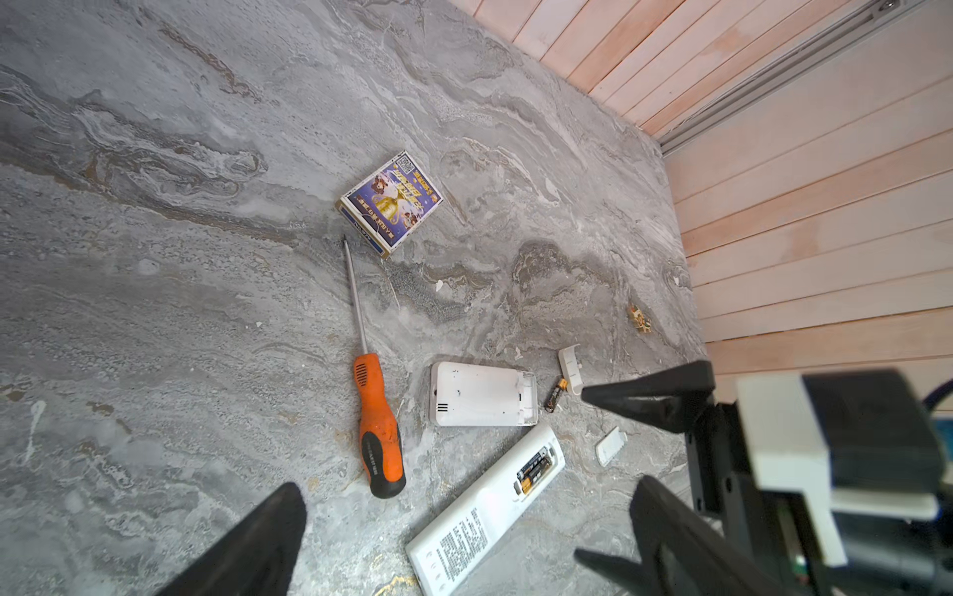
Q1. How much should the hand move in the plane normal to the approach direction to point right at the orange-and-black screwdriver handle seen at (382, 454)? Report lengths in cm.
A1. The in-plane displacement from the gripper axis to the orange-and-black screwdriver handle seen at (382, 454) amounts to 5.9 centimetres left and 11.2 centimetres down.

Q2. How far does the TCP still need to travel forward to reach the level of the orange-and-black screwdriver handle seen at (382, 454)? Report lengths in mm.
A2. About 114 millimetres.

